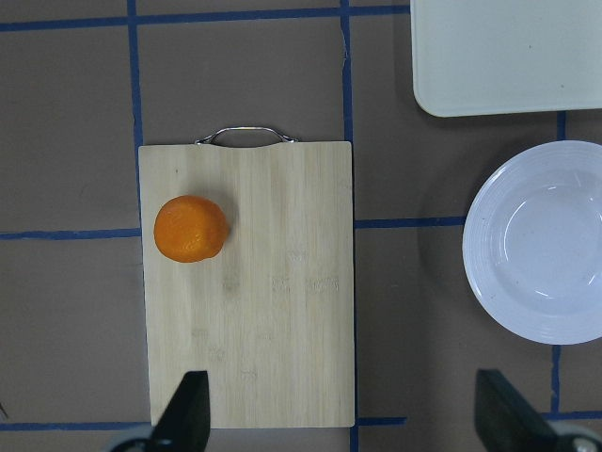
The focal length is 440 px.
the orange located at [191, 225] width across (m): 0.074
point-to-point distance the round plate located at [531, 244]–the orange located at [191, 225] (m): 0.383
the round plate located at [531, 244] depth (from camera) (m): 0.503
